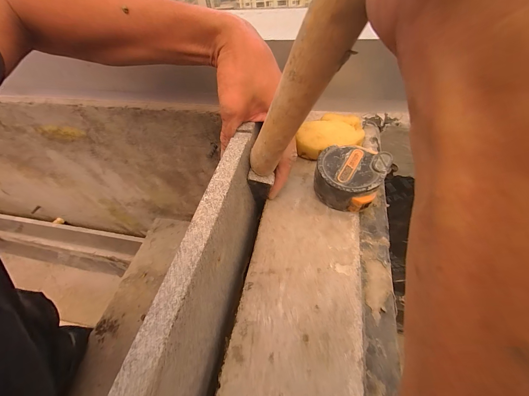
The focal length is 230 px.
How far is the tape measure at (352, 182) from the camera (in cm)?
24.9
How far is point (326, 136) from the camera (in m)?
0.288
